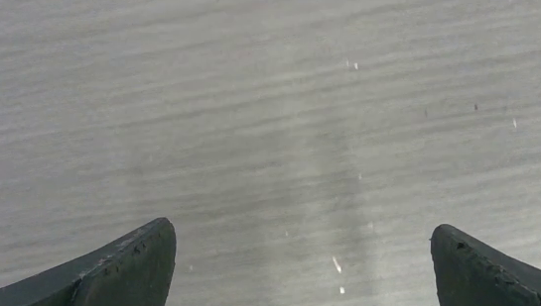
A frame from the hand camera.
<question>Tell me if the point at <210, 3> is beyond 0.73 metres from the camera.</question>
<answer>no</answer>
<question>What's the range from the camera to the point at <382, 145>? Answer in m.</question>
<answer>0.300 metres</answer>
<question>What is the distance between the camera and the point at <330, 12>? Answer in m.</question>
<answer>0.329 metres</answer>
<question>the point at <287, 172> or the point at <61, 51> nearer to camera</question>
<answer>the point at <287, 172></answer>
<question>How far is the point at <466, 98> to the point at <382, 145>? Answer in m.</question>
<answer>0.070 metres</answer>
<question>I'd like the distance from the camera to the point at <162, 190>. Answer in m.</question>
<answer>0.313 metres</answer>
